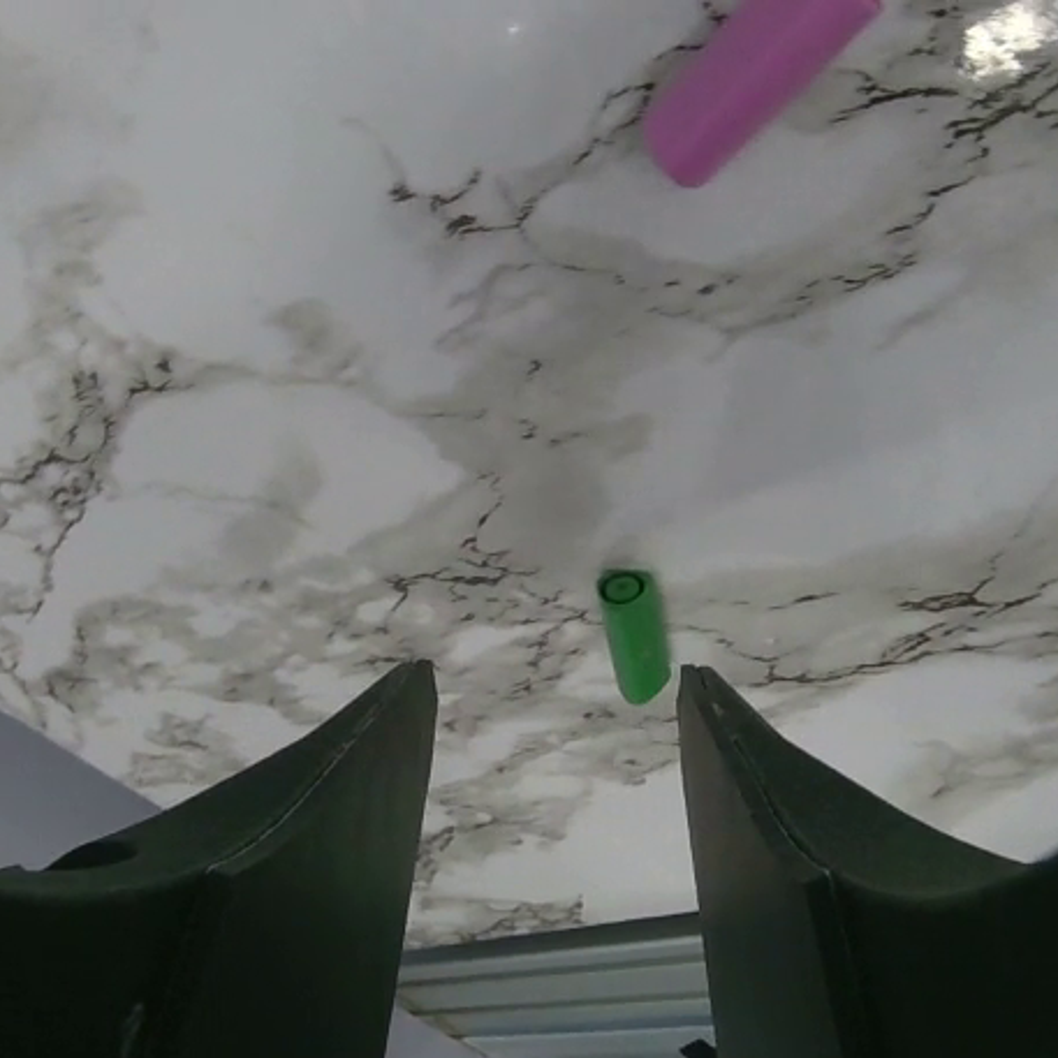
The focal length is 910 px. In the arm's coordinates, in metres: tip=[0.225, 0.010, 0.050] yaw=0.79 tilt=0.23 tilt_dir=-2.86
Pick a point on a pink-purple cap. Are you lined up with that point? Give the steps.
Pink-purple cap: pixel (769, 47)
Spot straight below the gripper: (604, 521)
Error right in the image ≈ 0.022 m
Error up in the image ≈ 0.085 m
Image right, in the arm's axes = (cos(yaw), sin(yaw)) = (cos(0.79), sin(0.79)) = (0.704, 0.710)
Image up, in the arm's axes = (-sin(yaw), cos(yaw)) = (-0.710, 0.704)
Move = error right × image right + error up × image up = 0.022 × (0.704, 0.710) + 0.085 × (-0.710, 0.704) = (-0.045, 0.075) m
New position = tip + move = (0.225, 0.010) + (-0.045, 0.075) = (0.180, 0.085) m
Distance to move = √((-0.045)² + 0.075²) = 0.087 m
Lined up (within 0.02 m)? 0.087 ≥ 0.02, so no
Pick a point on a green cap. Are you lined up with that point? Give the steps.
Green cap: pixel (637, 630)
Spot straight below the gripper: (604, 521)
Error right in the image ≈ 0.009 m
Error up in the image ≈ -0.023 m
Image right, in the arm's axes = (cos(yaw), sin(yaw)) = (cos(0.79), sin(0.79)) = (0.704, 0.710)
Image up, in the arm's axes = (-sin(yaw), cos(yaw)) = (-0.710, 0.704)
Move = error right × image right + error up × image up = 0.009 × (0.704, 0.710) + (-0.023) × (-0.710, 0.704) = (0.023, -0.010) m
New position = tip + move = (0.225, 0.010) + (0.023, -0.010) = (0.248, 0.000) m
Distance to move = √(0.023² + (-0.010)²) = 0.025 m
Lined up (within 0.02 m)? 0.025 ≥ 0.02, so no
